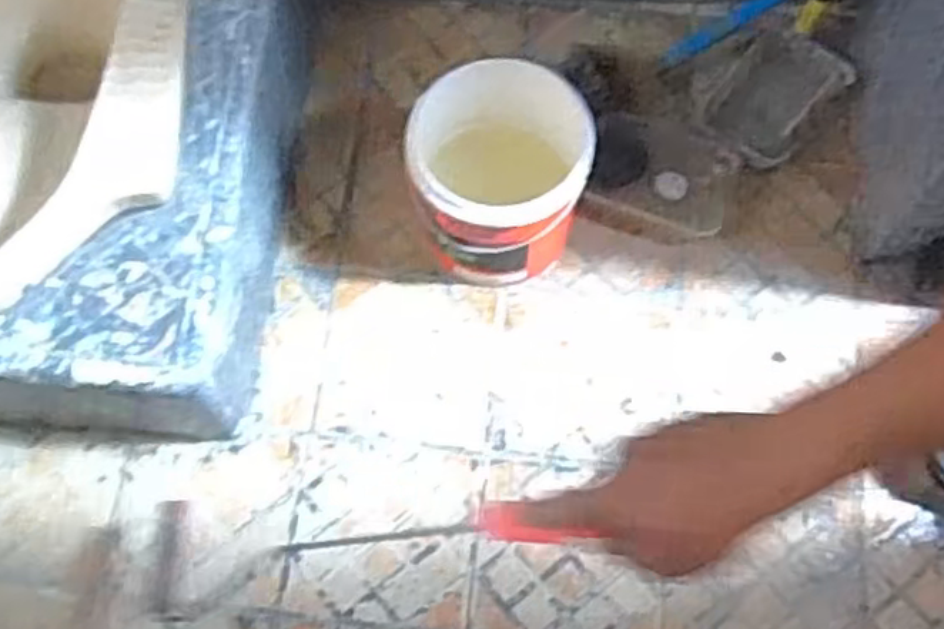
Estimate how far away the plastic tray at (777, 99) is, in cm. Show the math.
Edges: (820, 41), (722, 151)
Real size: about 17.6 cm
Size in pixels = sqrt((820 - 722)^2 + (151 - 41)^2) = 147 px
Focal length: about 940 px
Distance = focal length * real size / size in pixels = 940 * 17.6 / 147 = 112.5 cm
